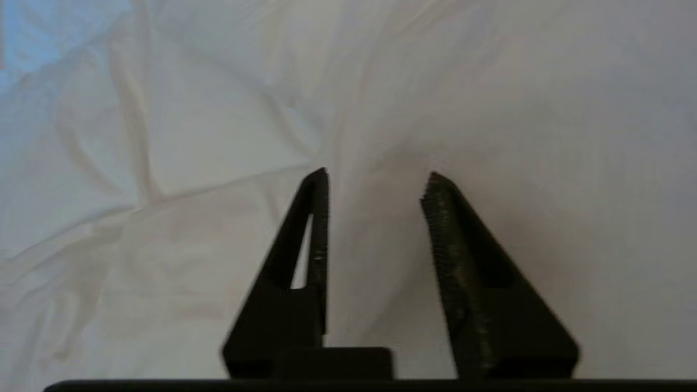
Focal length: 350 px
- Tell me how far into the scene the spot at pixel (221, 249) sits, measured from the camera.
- I'd say 29.4 cm.
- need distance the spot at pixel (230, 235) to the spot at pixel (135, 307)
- ~9.7 cm
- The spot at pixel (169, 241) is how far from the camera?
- Depth: 31.8 cm.
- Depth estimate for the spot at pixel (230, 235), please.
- 30.1 cm, roughly.
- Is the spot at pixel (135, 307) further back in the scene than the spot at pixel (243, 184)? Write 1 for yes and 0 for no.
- 0
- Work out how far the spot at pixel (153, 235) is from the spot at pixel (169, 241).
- Looks like 2.6 cm.
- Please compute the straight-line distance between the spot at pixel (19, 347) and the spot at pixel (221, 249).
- Best guess: 21.9 cm.
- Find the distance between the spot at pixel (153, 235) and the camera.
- The depth is 33.1 cm.
